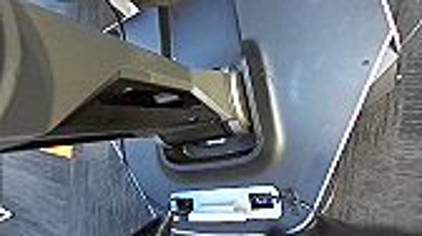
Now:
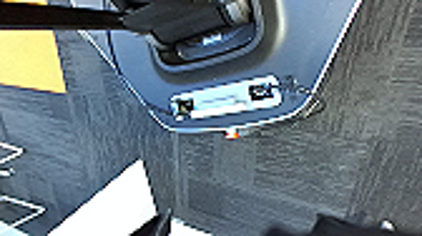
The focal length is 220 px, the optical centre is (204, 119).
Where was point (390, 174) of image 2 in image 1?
out of view
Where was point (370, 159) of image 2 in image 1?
out of view
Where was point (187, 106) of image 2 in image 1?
[186, 206]
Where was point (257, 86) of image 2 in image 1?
[257, 194]
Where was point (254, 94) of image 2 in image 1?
[255, 201]
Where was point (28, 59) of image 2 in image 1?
hidden
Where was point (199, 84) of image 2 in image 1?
[200, 184]
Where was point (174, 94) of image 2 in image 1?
[175, 191]
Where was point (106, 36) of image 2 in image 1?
hidden
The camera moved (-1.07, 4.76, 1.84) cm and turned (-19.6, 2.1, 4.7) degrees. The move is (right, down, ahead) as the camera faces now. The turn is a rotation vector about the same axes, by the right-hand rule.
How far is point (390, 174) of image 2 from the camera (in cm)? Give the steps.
Match in image 1: out of view, so can't triangulate
Estimated depth ≈ 61.0 cm
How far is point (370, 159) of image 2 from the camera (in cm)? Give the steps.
Match in image 1: out of view, so can't triangulate
Estimated depth ≈ 61.6 cm
